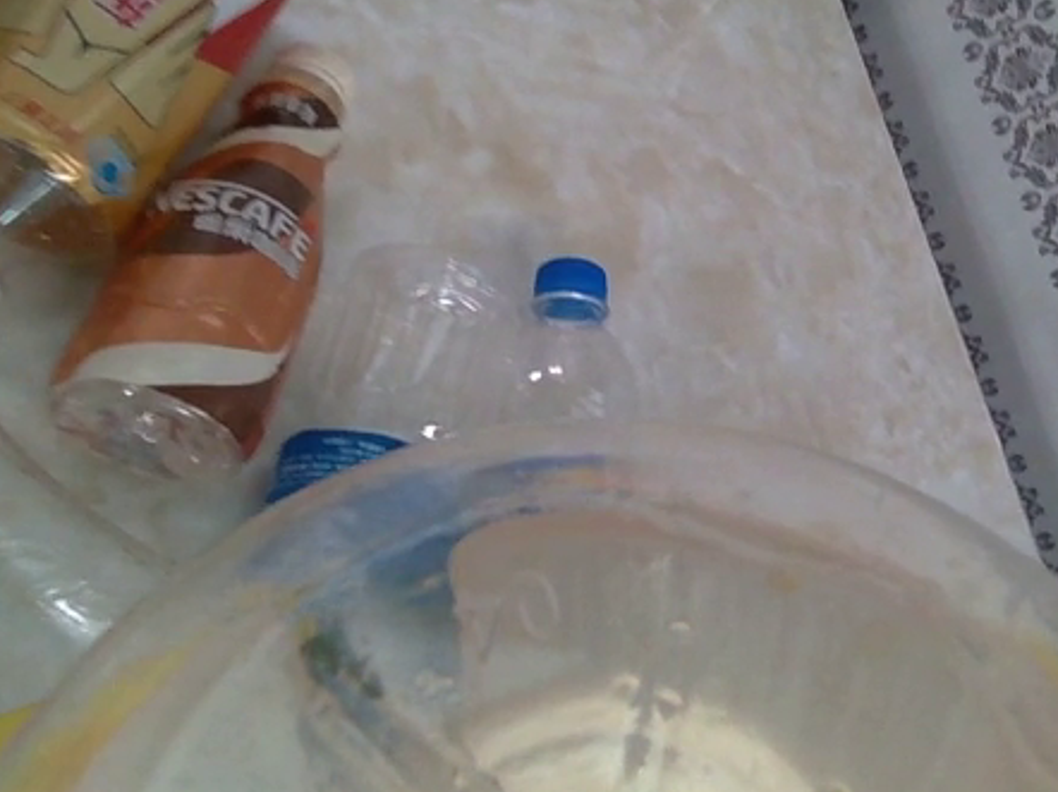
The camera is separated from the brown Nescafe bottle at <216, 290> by 26.6 centimetres.
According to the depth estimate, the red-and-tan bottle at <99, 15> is 26.4 centimetres from the camera.
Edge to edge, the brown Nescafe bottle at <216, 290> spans 5.6 centimetres.
